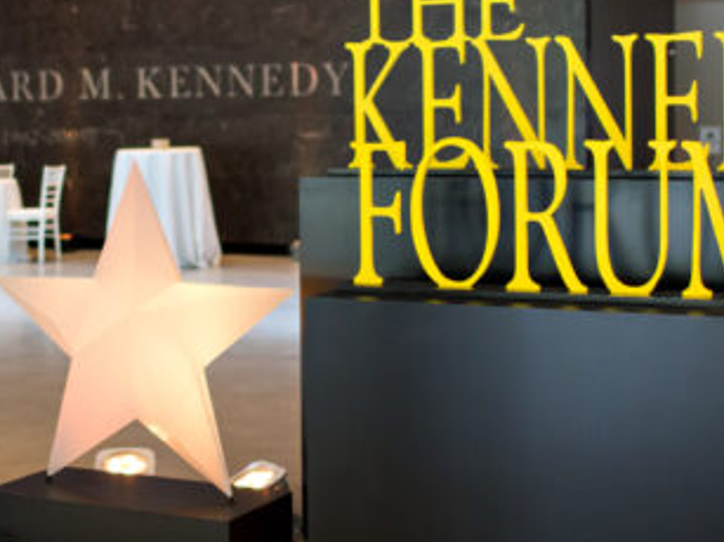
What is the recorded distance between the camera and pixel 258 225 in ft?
41.4

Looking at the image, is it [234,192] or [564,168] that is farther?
[234,192]

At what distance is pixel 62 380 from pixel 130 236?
2498 mm

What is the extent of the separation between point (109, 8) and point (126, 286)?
9527mm

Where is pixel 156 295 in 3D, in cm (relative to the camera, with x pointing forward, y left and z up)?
(382, 57, -7)

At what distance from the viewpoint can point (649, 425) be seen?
10.0ft

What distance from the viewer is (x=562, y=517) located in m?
3.14

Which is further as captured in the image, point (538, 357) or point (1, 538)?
point (1, 538)

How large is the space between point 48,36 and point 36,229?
6.15 ft

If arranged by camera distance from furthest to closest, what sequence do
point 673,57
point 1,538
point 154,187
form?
1. point 673,57
2. point 154,187
3. point 1,538

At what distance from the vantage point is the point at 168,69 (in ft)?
41.7

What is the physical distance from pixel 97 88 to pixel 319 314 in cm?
1013

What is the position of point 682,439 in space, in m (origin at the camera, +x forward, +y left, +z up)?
(3.02, -0.68, -0.36)

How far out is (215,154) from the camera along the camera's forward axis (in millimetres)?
12629

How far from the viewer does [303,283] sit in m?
3.77

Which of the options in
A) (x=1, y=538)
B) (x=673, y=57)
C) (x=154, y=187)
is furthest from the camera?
(x=673, y=57)

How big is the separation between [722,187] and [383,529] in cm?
115

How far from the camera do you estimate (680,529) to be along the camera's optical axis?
9.99ft

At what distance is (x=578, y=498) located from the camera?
10.2 feet

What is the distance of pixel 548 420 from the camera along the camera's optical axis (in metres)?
3.13

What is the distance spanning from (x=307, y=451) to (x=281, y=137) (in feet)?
30.1

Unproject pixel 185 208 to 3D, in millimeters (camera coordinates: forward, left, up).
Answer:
(11118, 1432, 505)

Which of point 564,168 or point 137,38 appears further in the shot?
point 137,38
